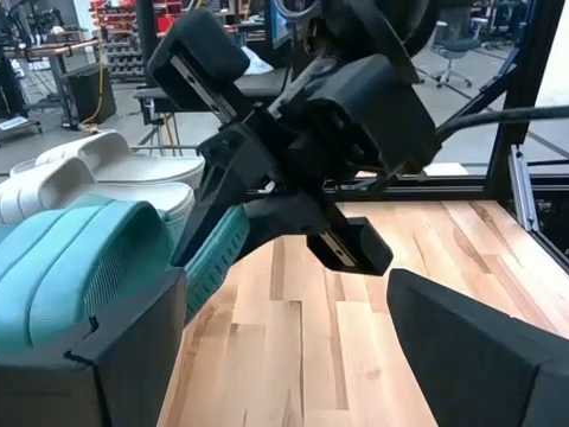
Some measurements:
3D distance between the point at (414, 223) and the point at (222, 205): 21.6 inches
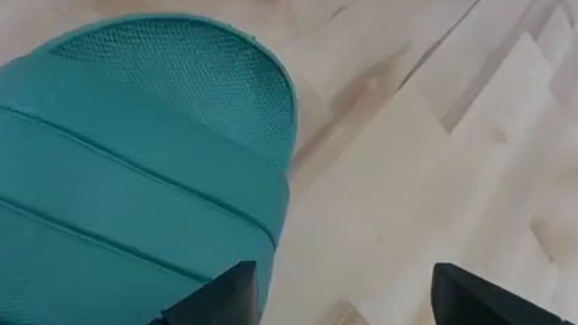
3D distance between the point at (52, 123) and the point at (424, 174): 7.8 inches
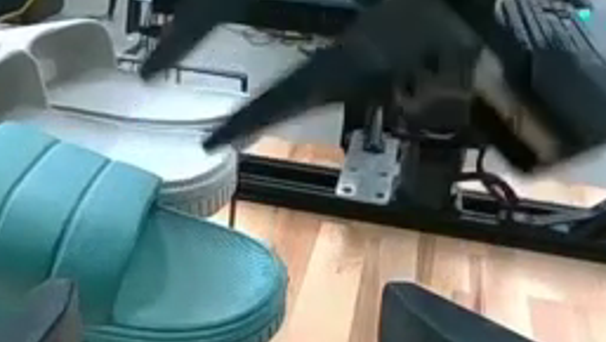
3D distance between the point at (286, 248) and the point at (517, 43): 18.5 inches
